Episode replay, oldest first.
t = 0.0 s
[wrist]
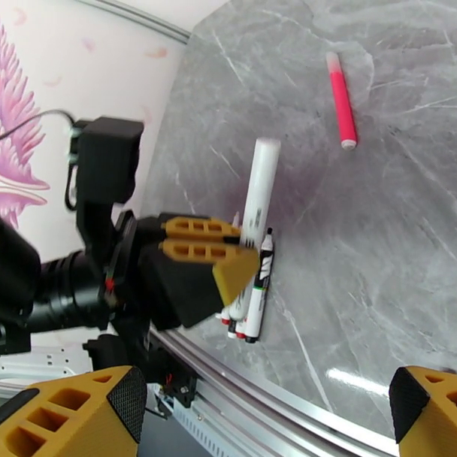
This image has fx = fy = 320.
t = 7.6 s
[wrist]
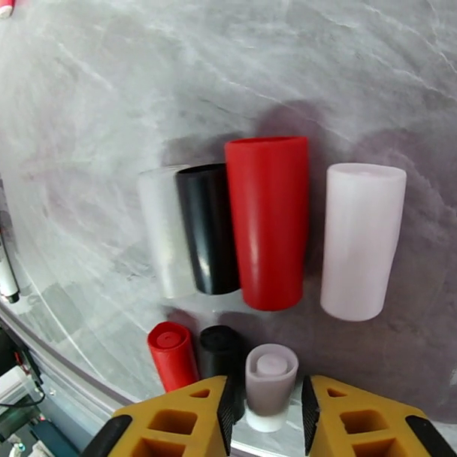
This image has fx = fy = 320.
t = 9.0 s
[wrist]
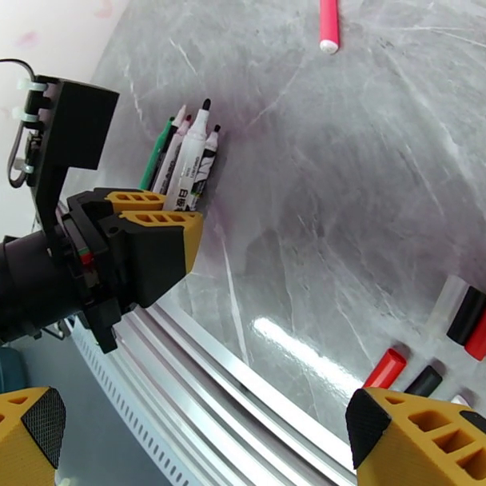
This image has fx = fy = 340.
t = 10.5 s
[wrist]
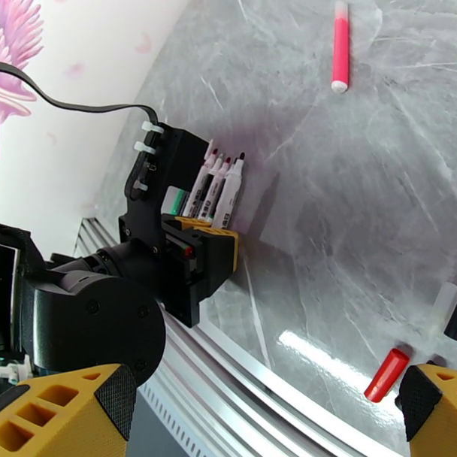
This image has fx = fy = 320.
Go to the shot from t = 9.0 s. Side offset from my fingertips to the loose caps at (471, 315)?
Just about 14 centimeters to the right.
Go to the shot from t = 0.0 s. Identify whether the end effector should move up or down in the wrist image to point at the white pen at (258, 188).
It's up.
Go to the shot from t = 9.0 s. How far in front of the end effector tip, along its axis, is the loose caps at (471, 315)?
About 4 centimeters, forward only.
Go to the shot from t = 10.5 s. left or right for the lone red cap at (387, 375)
My answer: right.
